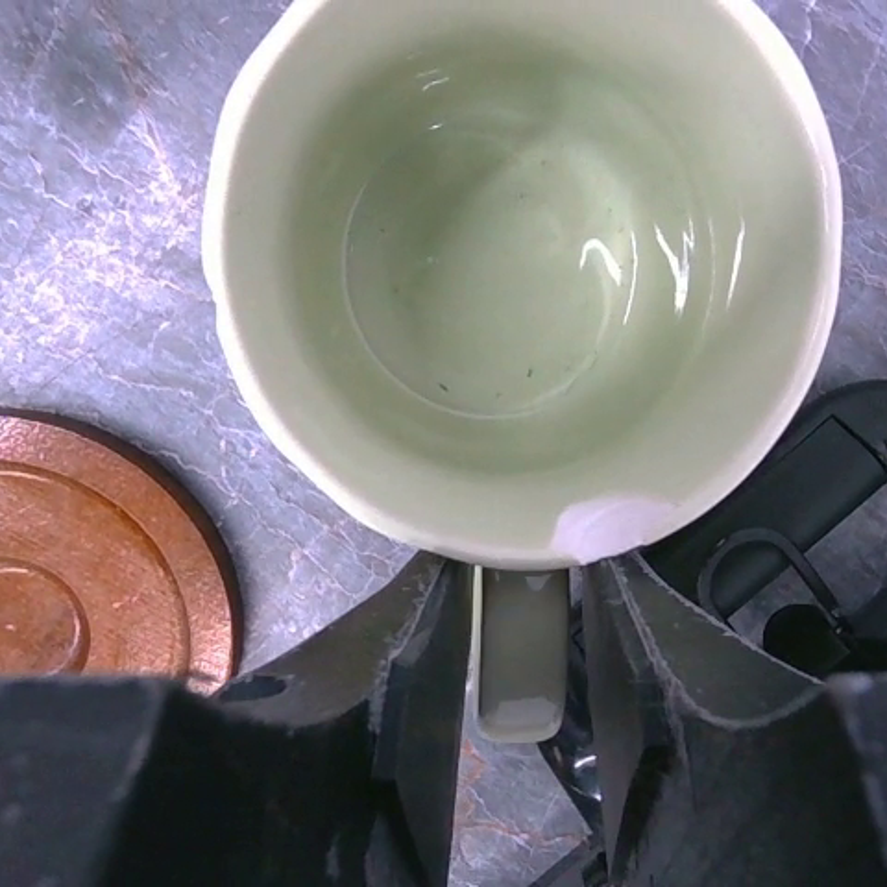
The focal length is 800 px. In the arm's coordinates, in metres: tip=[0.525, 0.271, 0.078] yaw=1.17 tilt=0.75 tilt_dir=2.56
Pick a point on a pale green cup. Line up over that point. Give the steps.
Pale green cup: pixel (520, 226)
Where the gripper would land: (527, 535)
Gap right in the image ≈ -0.001 m
Gap up in the image ≈ 0.056 m
Image right, in the arm's axes = (cos(yaw), sin(yaw)) = (cos(1.17), sin(1.17)) = (0.390, 0.921)
Image up, in the arm's axes = (-sin(yaw), cos(yaw)) = (-0.921, 0.390)
Move = gap right * image right + gap up * image up = -0.001 * (0.390, 0.921) + 0.056 * (-0.921, 0.390) = (-0.052, 0.021) m
Target = tip + move = (0.525, 0.271) + (-0.052, 0.021) = (0.473, 0.292) m
Distance to move = sqrt((-0.052)^2 + 0.021^2) = 0.056 m
Already lined up (within 0.02 m)? 0.056 >= 0.02, so no
